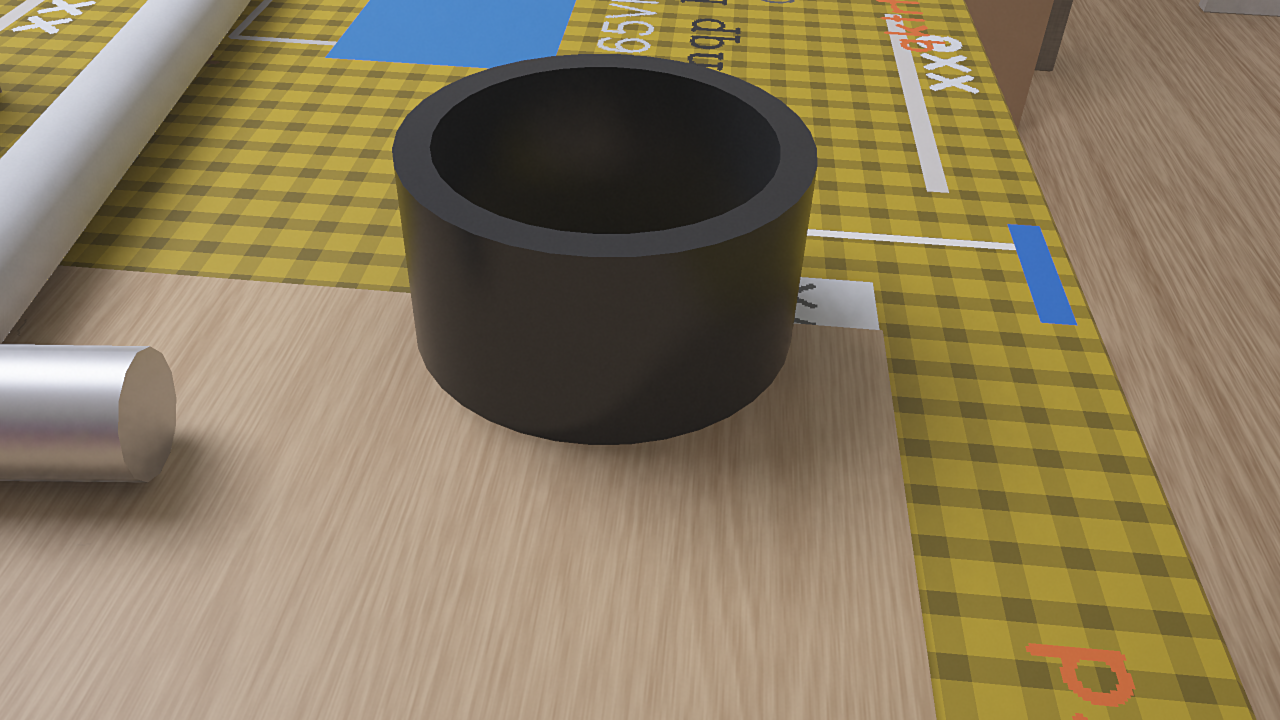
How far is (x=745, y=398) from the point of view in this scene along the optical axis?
235 millimetres

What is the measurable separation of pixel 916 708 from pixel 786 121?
0.129 m

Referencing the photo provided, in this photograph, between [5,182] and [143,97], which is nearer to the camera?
[5,182]

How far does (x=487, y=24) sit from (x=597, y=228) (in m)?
0.154

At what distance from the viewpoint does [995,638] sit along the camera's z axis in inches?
7.54

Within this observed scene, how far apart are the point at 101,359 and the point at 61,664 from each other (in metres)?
0.057

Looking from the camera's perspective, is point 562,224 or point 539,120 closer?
point 539,120

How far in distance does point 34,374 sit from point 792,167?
15.4cm

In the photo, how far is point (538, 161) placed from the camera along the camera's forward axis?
272mm

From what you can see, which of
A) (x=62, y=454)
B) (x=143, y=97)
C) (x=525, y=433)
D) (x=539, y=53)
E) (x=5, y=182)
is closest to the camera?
(x=62, y=454)

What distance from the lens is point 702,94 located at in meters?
0.257

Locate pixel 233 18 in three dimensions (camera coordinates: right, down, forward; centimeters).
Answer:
(-14.4, -12.1, 37.5)

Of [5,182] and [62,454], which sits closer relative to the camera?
[62,454]

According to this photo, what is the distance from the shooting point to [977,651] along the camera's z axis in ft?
0.620

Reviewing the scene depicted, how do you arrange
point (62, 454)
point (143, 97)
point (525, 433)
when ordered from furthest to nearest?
1. point (143, 97)
2. point (525, 433)
3. point (62, 454)

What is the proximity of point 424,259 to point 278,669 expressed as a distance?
3.31 inches

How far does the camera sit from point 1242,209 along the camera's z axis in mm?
1868

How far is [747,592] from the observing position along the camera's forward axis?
19.7 centimetres

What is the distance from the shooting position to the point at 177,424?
0.746ft

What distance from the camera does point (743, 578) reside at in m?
0.199

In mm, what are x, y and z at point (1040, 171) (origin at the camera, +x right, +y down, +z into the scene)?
(738, -348, 1954)

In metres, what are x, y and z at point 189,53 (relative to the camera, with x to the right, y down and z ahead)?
(-0.143, -0.097, 0.336)
